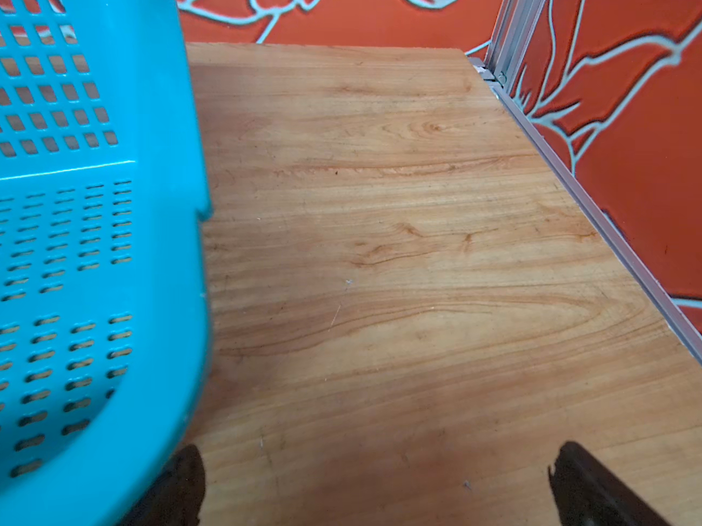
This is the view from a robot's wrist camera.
The teal basket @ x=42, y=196 is on the left or the right of the end effector?
left
How far ahead of your fingertips is the teal basket, counting only the way the gripper faces? A rough figure will do.
approximately 6 inches
